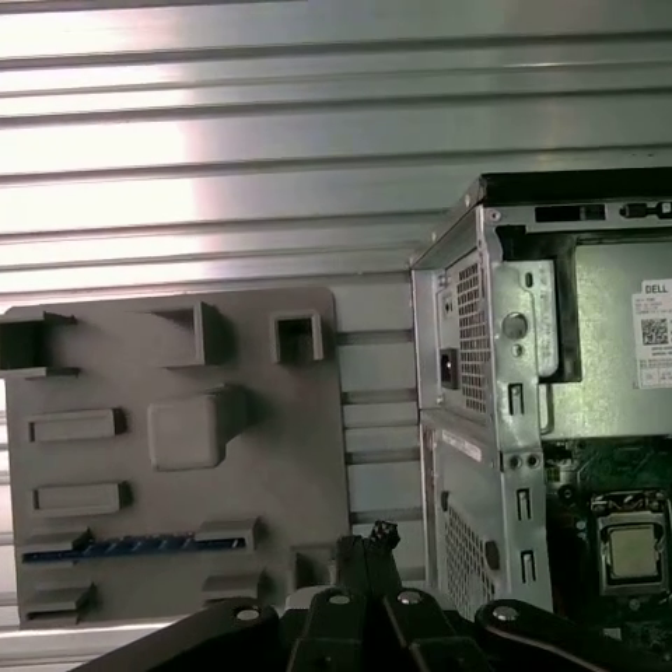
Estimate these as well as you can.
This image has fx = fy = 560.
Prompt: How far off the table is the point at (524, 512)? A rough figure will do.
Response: approximately 17 centimeters

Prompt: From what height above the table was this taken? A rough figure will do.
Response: approximately 37 centimeters

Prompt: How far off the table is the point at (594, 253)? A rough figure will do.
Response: approximately 16 centimeters

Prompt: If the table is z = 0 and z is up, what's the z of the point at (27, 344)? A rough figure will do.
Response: approximately 2 centimeters

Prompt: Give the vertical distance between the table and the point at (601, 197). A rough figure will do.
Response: approximately 17 centimeters

